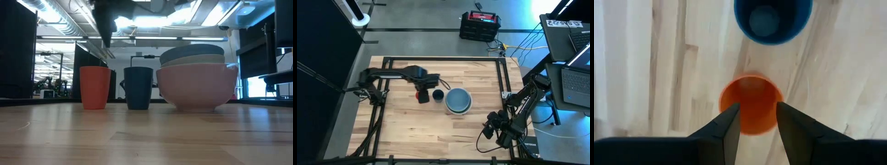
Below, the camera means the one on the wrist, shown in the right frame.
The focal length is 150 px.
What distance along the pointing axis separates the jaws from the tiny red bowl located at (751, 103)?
146 millimeters.

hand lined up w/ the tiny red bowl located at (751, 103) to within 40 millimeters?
No.

